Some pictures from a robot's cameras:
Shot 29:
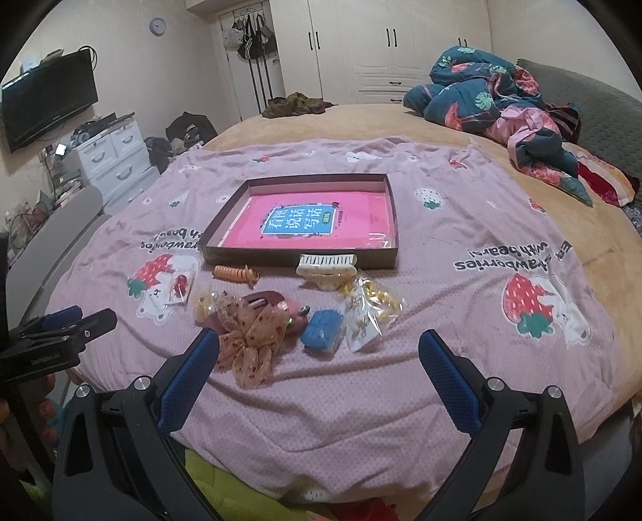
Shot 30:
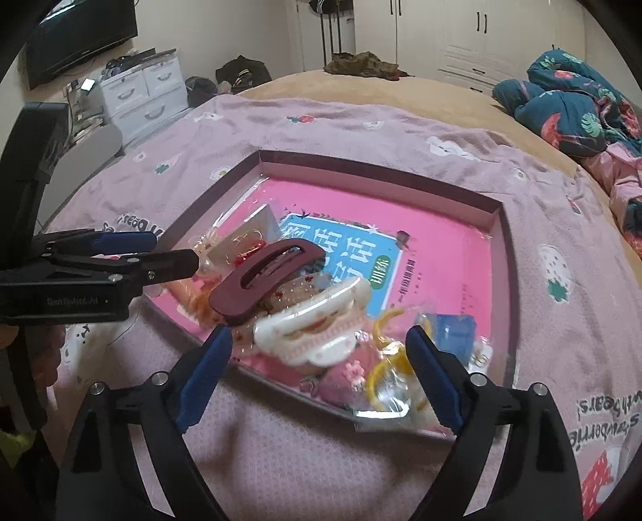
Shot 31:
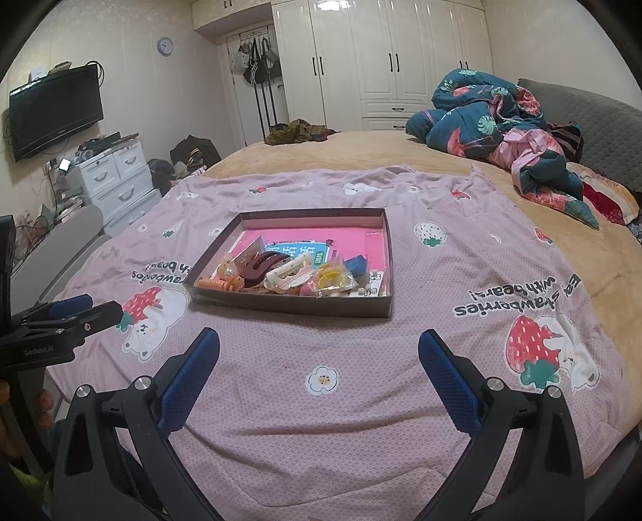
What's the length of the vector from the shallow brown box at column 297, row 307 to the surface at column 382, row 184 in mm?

460 millimeters

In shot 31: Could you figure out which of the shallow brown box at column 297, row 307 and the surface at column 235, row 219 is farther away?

the surface at column 235, row 219

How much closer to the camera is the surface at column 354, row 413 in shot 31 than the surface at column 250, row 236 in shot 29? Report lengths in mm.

222 millimeters

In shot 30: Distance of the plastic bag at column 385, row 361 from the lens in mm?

124 millimeters

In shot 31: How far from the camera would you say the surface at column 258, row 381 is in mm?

241 millimeters

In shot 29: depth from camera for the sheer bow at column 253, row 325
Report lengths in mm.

242 millimeters

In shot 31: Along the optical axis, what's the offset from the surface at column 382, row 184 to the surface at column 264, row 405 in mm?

-410 millimeters

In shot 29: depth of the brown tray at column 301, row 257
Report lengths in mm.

326 millimeters

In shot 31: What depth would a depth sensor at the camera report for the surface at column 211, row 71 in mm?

2277 millimeters

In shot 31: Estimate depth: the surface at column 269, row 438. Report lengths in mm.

185 millimeters

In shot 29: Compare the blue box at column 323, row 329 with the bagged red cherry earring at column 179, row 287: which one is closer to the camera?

the blue box

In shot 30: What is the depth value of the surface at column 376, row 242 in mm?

223 millimeters

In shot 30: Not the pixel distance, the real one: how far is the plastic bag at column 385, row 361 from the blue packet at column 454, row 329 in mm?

49 millimeters

